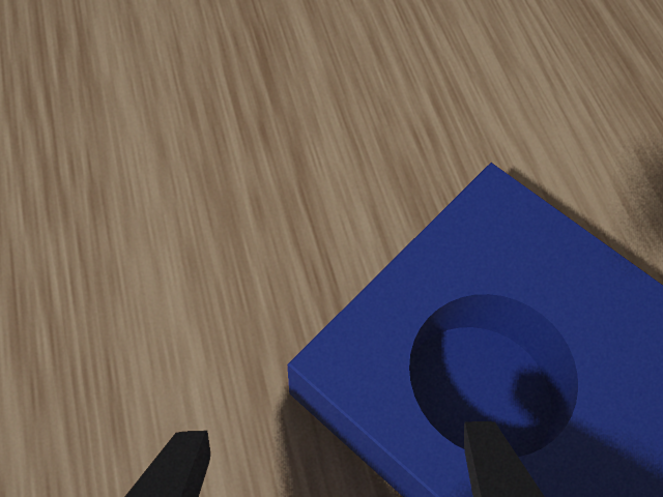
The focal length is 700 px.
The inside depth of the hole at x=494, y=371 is 0.021 m.
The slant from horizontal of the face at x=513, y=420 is 0°.
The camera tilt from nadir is 29°.
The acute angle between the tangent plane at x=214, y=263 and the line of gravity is 90°.
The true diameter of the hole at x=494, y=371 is 0.041 m.
